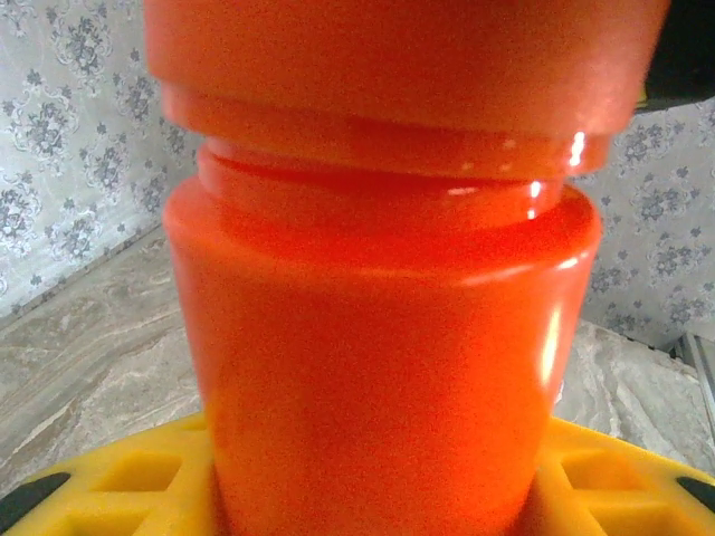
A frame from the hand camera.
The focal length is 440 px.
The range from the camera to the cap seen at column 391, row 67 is 3.8 cm.
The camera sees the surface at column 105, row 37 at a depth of 42.8 cm.
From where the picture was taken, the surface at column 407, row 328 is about 4.4 cm away.
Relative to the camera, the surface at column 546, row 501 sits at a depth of 5.8 cm.
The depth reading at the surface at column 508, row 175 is 4.4 cm.
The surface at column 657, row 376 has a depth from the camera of 55.1 cm.
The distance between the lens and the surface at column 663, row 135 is 51.7 cm.
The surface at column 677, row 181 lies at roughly 53.7 cm from the camera.
